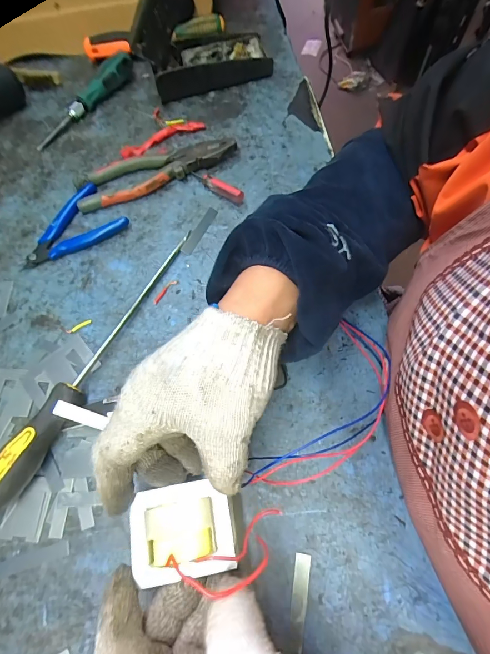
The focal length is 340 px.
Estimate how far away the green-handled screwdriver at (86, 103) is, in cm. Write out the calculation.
Edge pixels: (36, 149), (132, 72)
True size across the view ≈ 16.7 cm
Size in the image = √((132 − 36)² + (149 − 72)²) = 123 px
Depth = focal length × true size ÷ size in the image = 340 × 16.7 ÷ 123 = 46.2 cm
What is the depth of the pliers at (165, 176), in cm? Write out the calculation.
Edge pixels: (78, 210), (236, 142)
True size across the view ≈ 20.3 cm
Size in the image = √((236 − 78)² + (210 − 142)²) = 172 px
Depth = focal length × true size ÷ size in the image = 340 × 20.3 ÷ 172 = 40.1 cm
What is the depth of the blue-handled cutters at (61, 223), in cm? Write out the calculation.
Edge pixels: (27, 257), (96, 190)
True size across the view ≈ 10.9 cm
Size in the image = √((96 − 27)² + (257 − 190)²) = 96 px
Depth = focal length × true size ÷ size in the image = 340 × 10.9 ÷ 96 = 38.6 cm
